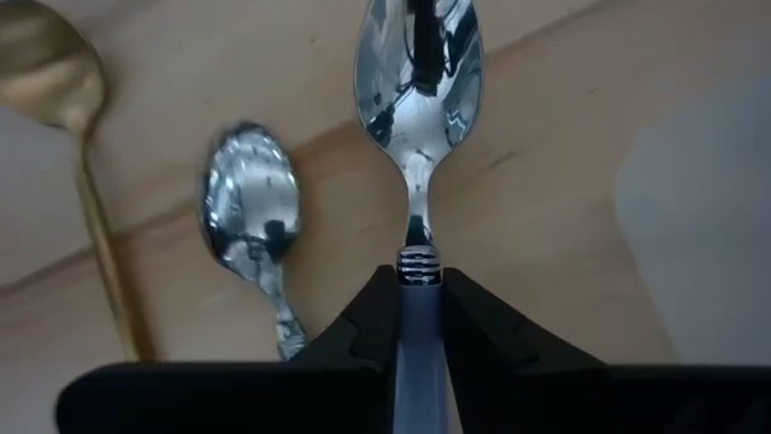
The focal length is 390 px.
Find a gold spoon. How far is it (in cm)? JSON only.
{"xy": [52, 72], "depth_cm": 12.6}
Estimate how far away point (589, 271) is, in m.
0.117
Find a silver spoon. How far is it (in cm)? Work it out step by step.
Pixel: (249, 192)
Edges: (208, 243), (294, 239)
Apparent size = √((294 − 208)² + (243 − 239)²) = 86 px
Real size ≈ 2.7 cm
Distance = focal length × real size / apparent size = 390 × 2.7 / 86 = 12.2 cm
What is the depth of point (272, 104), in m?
0.127
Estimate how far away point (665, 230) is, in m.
0.115
